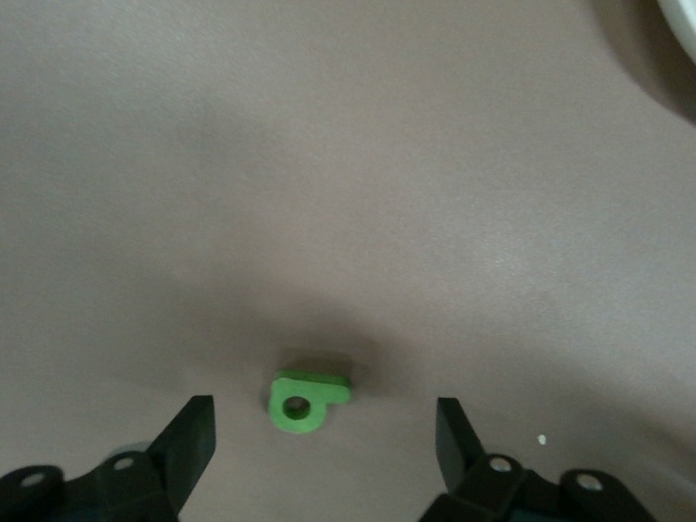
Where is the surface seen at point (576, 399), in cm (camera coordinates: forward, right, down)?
(18.3, 9.9, 5.9)

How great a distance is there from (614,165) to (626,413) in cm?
10.9

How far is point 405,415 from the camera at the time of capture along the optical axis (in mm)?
180

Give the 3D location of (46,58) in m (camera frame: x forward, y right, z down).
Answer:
(0.151, -0.110, -0.075)

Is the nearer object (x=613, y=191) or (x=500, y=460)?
(x=500, y=460)

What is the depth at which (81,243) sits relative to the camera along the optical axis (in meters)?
0.162

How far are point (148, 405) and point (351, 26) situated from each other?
0.556 feet

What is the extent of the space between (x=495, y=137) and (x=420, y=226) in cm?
4.5

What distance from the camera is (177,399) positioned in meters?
0.173

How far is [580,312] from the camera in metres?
0.177

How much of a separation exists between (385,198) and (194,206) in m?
0.074

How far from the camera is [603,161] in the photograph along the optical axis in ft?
0.551

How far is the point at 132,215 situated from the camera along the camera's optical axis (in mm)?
161

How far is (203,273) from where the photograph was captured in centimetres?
16.6

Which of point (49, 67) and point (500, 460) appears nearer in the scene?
point (500, 460)

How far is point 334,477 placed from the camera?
182 mm

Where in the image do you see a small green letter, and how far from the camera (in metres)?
[305, 397], 0.169 metres
